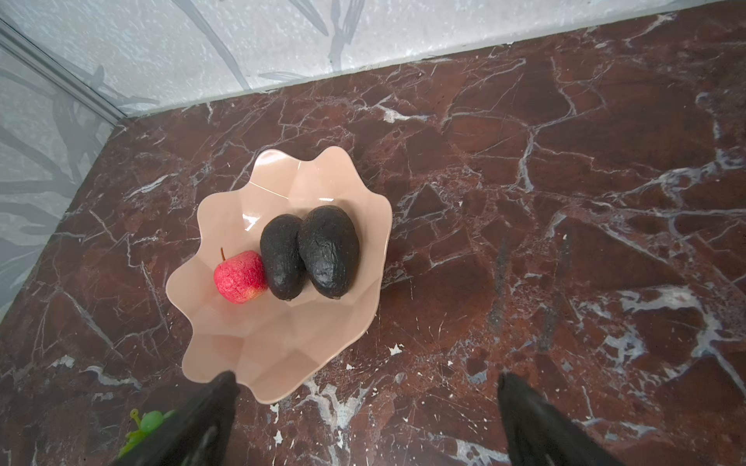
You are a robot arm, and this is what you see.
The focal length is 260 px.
[request] Which side, right or left, should the arm veer to deliberately nudge the red apple?
A) left B) right
[reply] A
[request] If the gripper's shell got scuffed by the red apple, which side, right or left in the camera's view, would the scuff least likely be on?
A) right B) left
[reply] A
